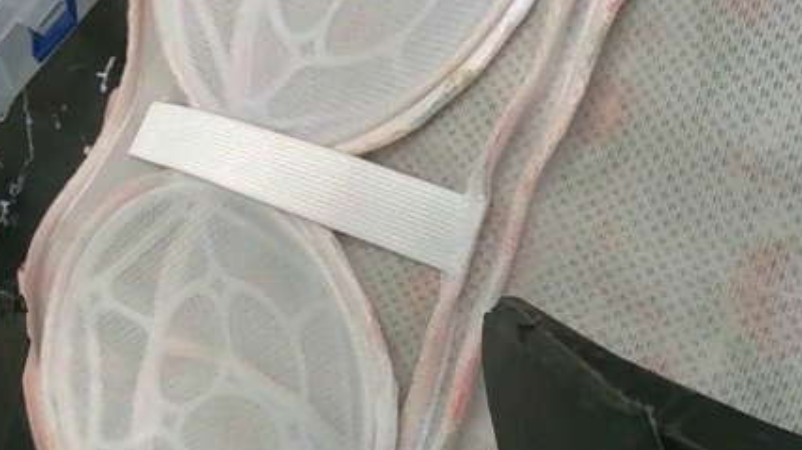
the white strap located at (415, 217) est. width: 2.2 centimetres.
the bag observed depth: 21.0 centimetres.
est. distance the white strap located at (415, 217) to the bag located at (757, 164): 9.0 centimetres.
